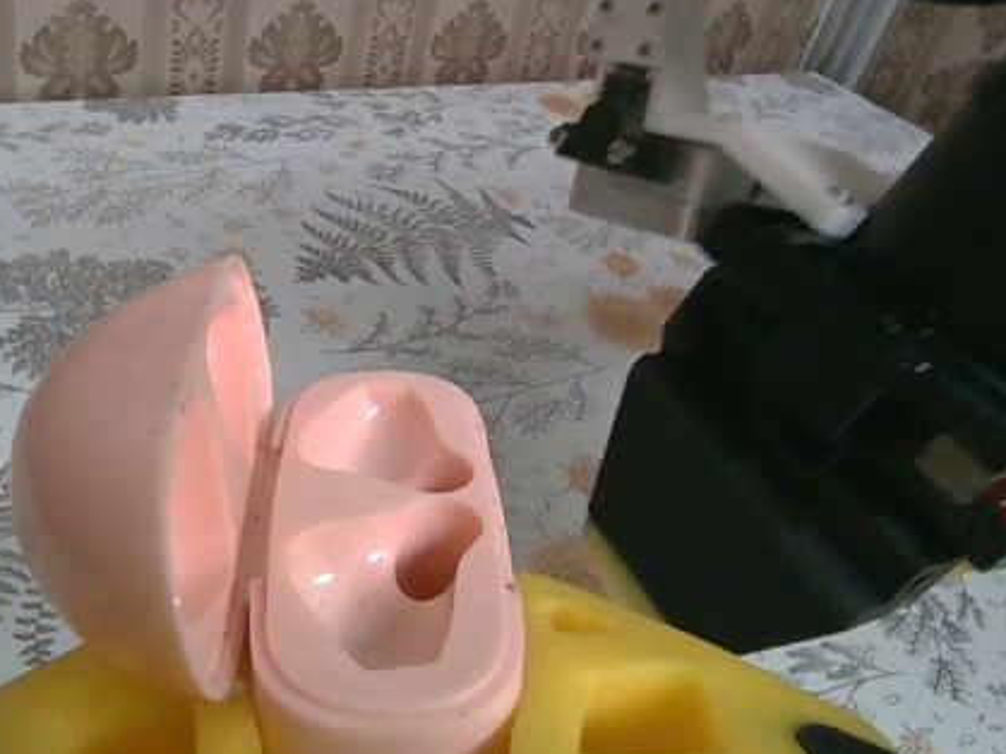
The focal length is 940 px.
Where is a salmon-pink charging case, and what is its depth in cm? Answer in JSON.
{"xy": [183, 527], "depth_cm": 6.2}
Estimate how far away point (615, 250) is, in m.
0.524
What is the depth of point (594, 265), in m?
0.506
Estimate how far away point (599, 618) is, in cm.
7.8
